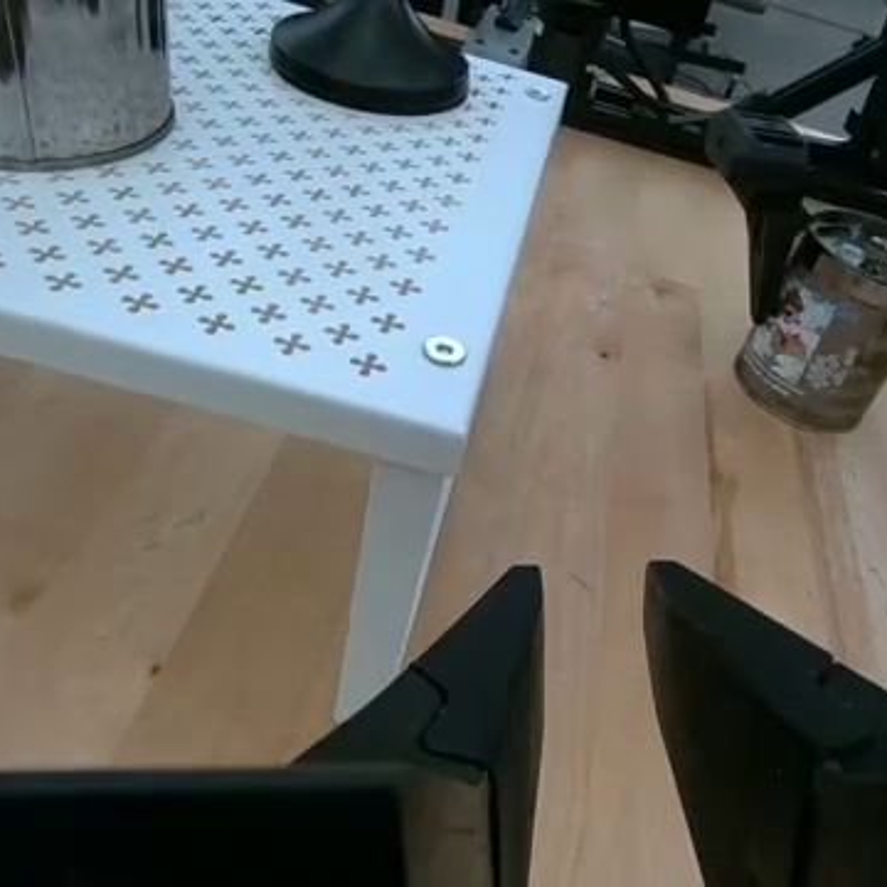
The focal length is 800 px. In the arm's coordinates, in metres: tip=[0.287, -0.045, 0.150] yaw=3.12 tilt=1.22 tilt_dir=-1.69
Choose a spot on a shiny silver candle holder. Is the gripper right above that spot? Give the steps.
Shiny silver candle holder: pixel (18, 85)
Where the gripper would land: below the image
Offset right in the image ≈ -0.125 m
Offset up in the image ≈ 0.114 m
Image right, in the arm's axes = (cos(yaw), sin(yaw)) = (cos(3.12), sin(3.12)) = (-1.000, 0.022)
Image up, in the arm's axes = (-sin(yaw), cos(yaw)) = (-0.022, -1.000)
Move = offset right · image right + offset up · image up = -0.125 · (-1.000, 0.022) + 0.114 · (-0.022, -1.000) = (0.122, -0.117) m
Target = tip + move = (0.287, -0.045) + (0.122, -0.117) = (0.409, -0.162) m
Distance to move = √(0.122² + (-0.117)²) = 0.169 m
Lined up (within 0.02 m)? 0.169 ≥ 0.02, so no
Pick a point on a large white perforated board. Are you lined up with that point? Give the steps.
Large white perforated board: pixel (230, 272)
Where the gripper would land: below the image
Offset right in the image ≈ -0.071 m
Offset up in the image ≈ 0.087 m
Image right, in the arm's axes = (cos(yaw), sin(yaw)) = (cos(3.12), sin(3.12)) = (-1.000, 0.022)
Image up, in the arm's axes = (-sin(yaw), cos(yaw)) = (-0.022, -1.000)
Move = offset right · image right + offset up · image up = -0.071 · (-1.000, 0.022) + 0.087 · (-0.022, -1.000) = (0.069, -0.089) m
Target = tip + move = (0.287, -0.045) + (0.069, -0.089) = (0.356, -0.134) m
Distance to move = √(0.069² + (-0.089)²) = 0.113 m
Lined up (within 0.02 m)? 0.113 ≥ 0.02, so no
